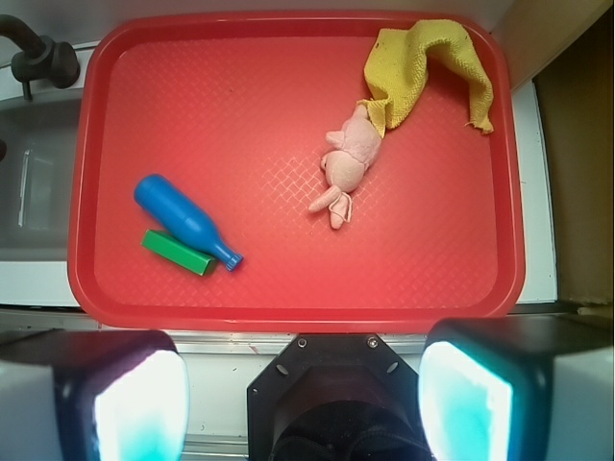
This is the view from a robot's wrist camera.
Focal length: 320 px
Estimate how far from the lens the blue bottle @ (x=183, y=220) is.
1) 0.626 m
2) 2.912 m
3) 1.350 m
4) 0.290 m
4
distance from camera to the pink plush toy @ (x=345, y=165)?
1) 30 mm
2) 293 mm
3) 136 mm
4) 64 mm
2
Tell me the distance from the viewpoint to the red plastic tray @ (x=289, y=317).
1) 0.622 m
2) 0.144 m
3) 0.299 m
3
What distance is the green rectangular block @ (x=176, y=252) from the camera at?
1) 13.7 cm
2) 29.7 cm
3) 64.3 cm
2
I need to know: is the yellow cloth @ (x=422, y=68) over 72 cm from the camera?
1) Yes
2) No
2
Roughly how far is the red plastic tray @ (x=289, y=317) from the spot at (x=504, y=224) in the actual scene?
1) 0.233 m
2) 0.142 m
1
